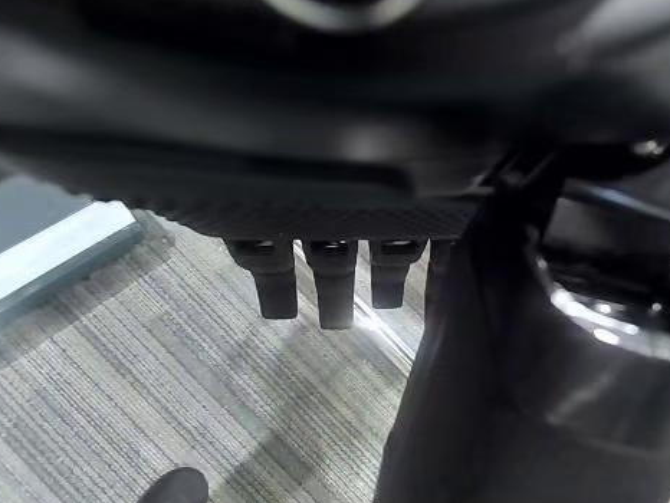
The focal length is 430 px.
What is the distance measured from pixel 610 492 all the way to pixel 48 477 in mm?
624

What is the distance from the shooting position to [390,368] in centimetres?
59.2

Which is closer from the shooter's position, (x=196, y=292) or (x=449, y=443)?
(x=449, y=443)

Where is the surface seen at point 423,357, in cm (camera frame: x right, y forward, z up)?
(1.6, 7.8, -2.0)

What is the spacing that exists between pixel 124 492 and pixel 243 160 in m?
0.579

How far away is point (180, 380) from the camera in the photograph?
1.835 feet

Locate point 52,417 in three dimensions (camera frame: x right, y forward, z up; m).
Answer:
(-0.323, 0.535, -0.193)

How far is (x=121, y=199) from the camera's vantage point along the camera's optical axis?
8.1 cm

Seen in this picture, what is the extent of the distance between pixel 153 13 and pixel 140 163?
0.066 feet

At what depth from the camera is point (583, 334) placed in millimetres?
53

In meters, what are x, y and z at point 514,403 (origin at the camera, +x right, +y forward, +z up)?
(0.025, 0.058, -0.021)

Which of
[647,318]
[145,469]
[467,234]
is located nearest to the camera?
[647,318]

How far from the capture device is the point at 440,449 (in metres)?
0.067

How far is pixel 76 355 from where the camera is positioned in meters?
0.559

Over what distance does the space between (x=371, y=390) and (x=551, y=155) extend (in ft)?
1.815

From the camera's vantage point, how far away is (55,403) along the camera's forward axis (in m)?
0.540

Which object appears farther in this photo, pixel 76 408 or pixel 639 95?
pixel 76 408

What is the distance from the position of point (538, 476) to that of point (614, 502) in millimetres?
10

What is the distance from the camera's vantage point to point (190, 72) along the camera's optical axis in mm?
61

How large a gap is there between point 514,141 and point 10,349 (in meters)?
0.646

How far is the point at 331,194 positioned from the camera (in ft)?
0.235

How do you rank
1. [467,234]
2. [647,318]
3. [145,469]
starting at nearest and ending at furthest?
[647,318]
[467,234]
[145,469]
